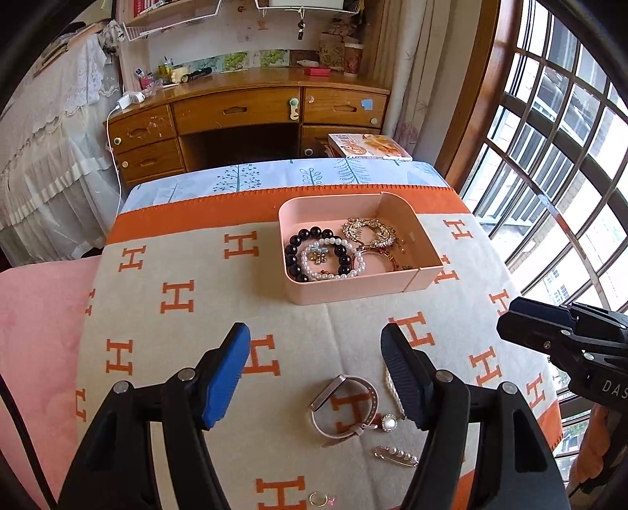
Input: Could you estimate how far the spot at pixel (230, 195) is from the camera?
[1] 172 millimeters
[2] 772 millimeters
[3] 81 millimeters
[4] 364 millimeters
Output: [4]
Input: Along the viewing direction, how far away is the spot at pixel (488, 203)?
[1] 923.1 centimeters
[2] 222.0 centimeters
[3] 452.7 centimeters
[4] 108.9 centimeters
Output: [4]
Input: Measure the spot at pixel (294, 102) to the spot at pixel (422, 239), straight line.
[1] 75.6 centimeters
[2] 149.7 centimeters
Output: [1]
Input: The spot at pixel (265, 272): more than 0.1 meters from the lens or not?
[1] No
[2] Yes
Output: [2]
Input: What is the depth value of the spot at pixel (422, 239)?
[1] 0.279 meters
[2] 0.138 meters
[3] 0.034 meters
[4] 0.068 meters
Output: [1]
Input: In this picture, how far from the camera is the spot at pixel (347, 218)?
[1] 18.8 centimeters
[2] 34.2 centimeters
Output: [2]
